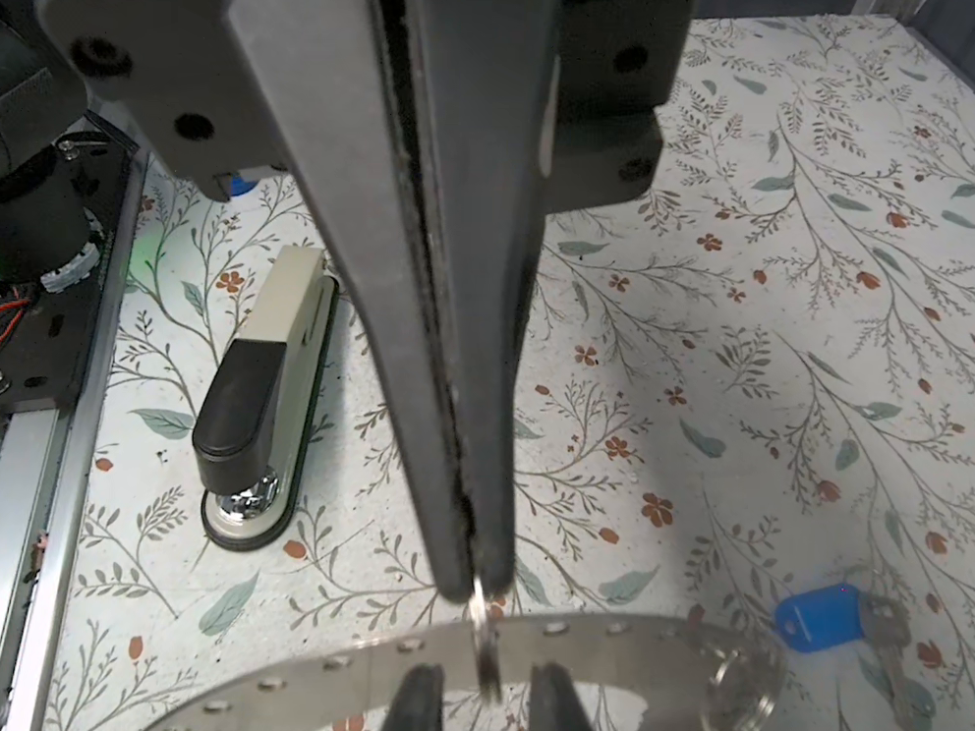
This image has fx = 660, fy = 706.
In image coordinates, is the stapler located right or left of the blue-tagged key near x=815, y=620?

Left.

Does a 10 cm forward stroke of the gripper leave the fingertips short of the blue-tagged key? Write 1 for yes and 0 for no.

1

Image question: is the blue-tagged key up or down from the stapler?

Down.

